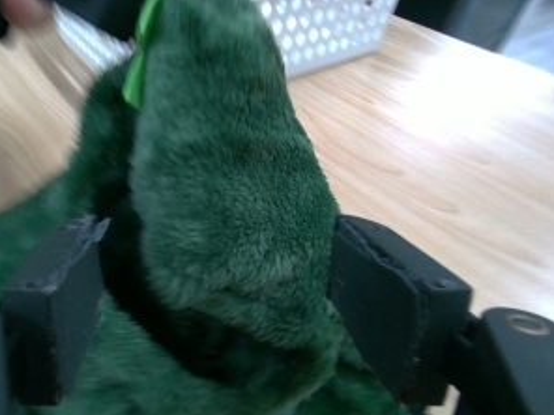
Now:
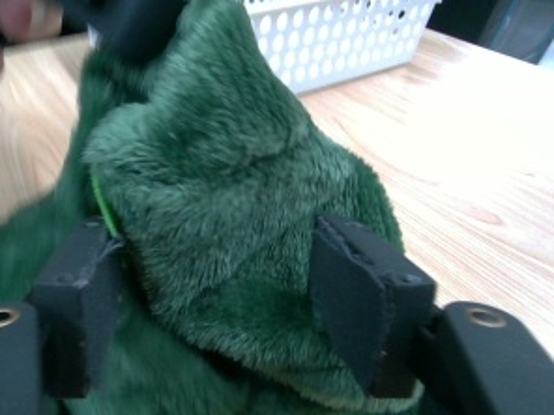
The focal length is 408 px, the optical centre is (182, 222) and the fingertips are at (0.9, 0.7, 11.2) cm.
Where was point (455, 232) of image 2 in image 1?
[415, 221]
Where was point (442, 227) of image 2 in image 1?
[404, 216]
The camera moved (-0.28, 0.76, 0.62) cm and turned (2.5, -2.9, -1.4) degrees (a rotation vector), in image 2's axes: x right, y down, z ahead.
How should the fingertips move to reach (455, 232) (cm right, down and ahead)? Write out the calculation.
In image 1: (415, 221)
Lens distortion: small
Corrected for the turn = (415, 221) rotated by (-2.5, 2.9, 1.4) degrees = (443, 245)
Parallax in y = 245 - 232 = 13 px
Pixels from centre = 245 - 222 = 23 px
Depth = (focal length × move down - pixels from centre × move ahead) / parallax = (408 × 0.76 - 23 × 0.62) / 13 = (310.08 - 14.26) / 13 = 295.82 / 13 = 22.8 cm
Right of the camera = (x - centre x) × depth / focal length = (455 - 182) × 22.8 / 408 = 15.3 cm
Down from the camera = (y - centre y) × depth / focal length = (232 - 222) × 22.8 / 408 = 0.6 cm
From the fingertips = (right, down, depth) - fingertips = (15.3, 0.6, 22.8) - (0.9, 0.7, 11.2) = (14.4, -0.1, 11.6) cm
Between the fingers? no
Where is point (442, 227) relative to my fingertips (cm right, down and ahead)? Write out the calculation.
In image 1: (404, 216)
Lens distortion: small
Corrected for the turn = (404, 216) rotated by (-2.5, 2.9, 1.4) degrees = (432, 240)
Parallax in y = 240 - 227 = 13 px
Pixels from centre = 240 - 222 = 18 px
Depth = (focal length × move down - pixels from centre × move ahead) / parallax = (408 × 0.76 - 18 × 0.62) / 13 = (310.08 - 11.16) / 13 = 298.92 / 13 = 23.0 cm
Right of the camera = (x - centre x) × depth / focal length = (442 - 182) × 23.0 / 408 = 14.7 cm
Down from the camera = (y - centre y) × depth / focal length = (227 - 222) × 23.0 / 408 = 0.3 cm
From the fingertips = (right, down, depth) - fingertips = (14.7, 0.3, 23.0) - (0.9, 0.7, 11.2) = (13.8, -0.4, 11.8) cm
Between the fingers? no
